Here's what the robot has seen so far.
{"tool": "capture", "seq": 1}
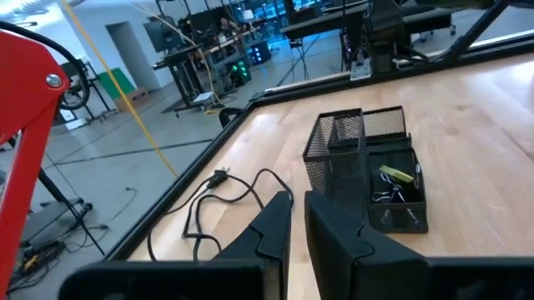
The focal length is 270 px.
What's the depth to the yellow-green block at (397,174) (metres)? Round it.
0.3 m.
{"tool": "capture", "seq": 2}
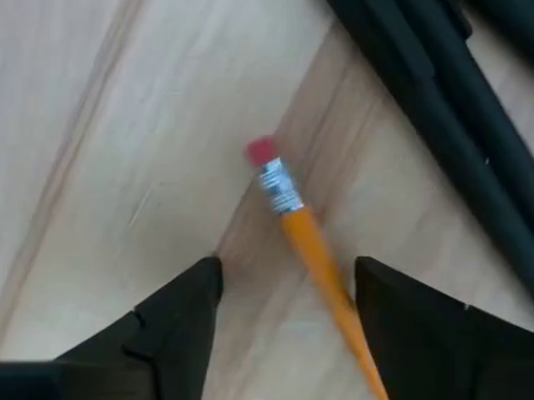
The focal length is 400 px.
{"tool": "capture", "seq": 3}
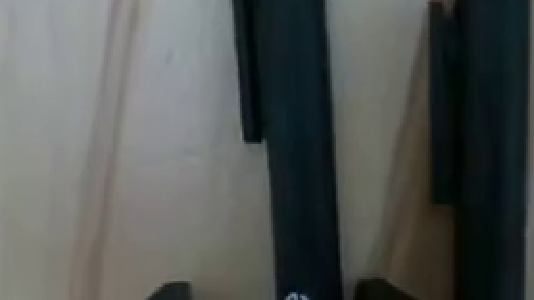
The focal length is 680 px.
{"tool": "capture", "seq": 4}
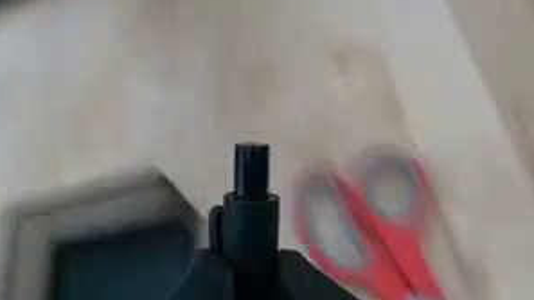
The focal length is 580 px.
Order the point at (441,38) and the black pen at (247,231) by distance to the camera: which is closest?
The black pen at (247,231).
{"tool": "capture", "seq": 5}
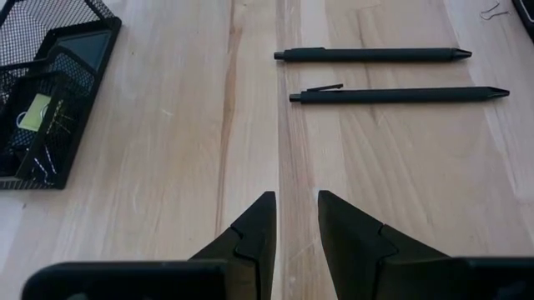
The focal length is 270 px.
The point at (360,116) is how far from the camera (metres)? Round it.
0.2 m.
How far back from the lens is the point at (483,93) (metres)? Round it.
0.2 m.
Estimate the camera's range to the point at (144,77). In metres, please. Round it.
0.3 m.
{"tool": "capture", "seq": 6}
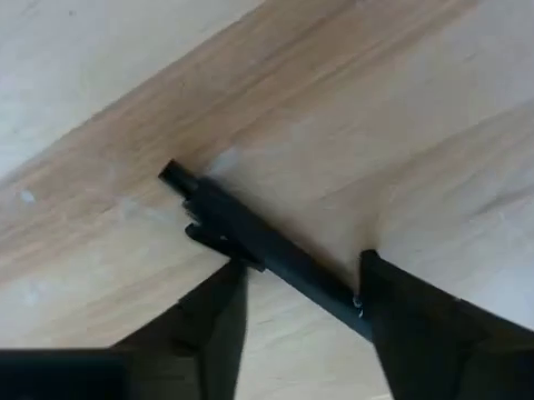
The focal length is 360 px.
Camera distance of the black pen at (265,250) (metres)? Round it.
0.1 m.
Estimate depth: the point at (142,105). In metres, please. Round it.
0.1 m.
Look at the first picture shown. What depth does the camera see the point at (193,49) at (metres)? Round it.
3.8 m.
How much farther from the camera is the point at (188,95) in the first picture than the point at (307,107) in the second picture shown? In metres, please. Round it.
4.2 m.
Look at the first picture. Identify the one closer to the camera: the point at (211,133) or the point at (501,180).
The point at (501,180).
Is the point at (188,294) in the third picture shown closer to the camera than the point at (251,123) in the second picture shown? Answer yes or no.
No.
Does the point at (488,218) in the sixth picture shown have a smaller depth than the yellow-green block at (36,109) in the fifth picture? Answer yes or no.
Yes.
